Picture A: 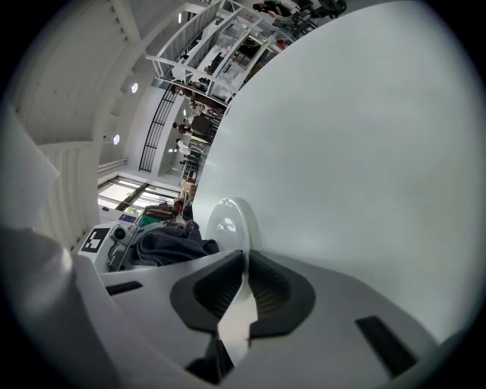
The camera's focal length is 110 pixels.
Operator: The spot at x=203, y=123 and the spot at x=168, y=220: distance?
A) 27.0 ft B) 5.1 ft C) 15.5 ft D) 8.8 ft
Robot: D)
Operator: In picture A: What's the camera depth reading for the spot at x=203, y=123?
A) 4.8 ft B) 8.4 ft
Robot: B)
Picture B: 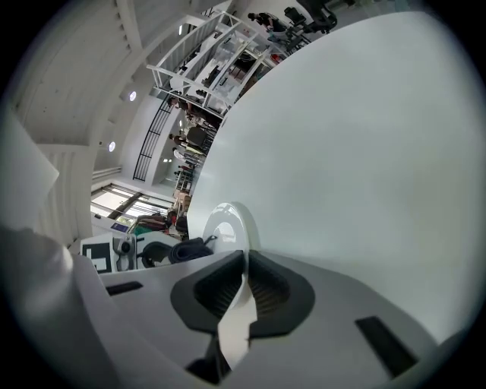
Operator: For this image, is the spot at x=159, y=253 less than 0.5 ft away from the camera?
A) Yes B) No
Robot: B)
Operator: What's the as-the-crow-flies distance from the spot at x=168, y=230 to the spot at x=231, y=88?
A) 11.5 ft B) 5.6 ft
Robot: A)
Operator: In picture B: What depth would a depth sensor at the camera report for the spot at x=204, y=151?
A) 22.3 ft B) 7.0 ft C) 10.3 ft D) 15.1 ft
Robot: C)
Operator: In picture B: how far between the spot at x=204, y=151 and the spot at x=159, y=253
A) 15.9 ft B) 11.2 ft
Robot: B)
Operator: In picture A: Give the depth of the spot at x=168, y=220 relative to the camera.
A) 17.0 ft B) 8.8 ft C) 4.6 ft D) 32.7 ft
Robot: B)
